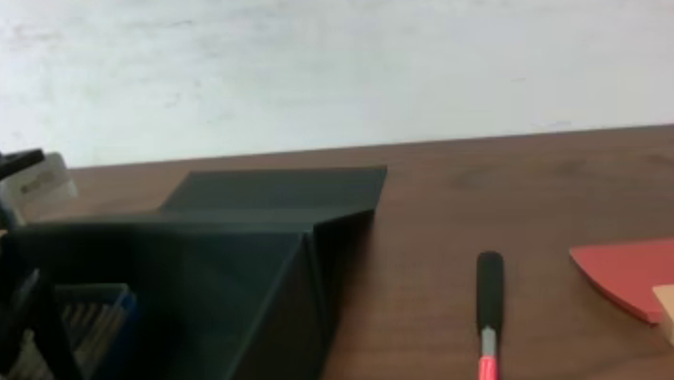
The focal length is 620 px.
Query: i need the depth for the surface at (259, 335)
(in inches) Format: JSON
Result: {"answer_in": 10}
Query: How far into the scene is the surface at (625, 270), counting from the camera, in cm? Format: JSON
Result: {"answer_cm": 37}
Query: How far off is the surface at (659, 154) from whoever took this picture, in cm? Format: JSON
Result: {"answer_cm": 52}
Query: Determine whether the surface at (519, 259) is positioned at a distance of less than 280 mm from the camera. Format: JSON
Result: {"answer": false}
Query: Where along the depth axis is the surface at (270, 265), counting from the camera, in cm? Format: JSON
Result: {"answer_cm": 34}
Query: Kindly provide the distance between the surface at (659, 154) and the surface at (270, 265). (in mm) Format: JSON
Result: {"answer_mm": 369}
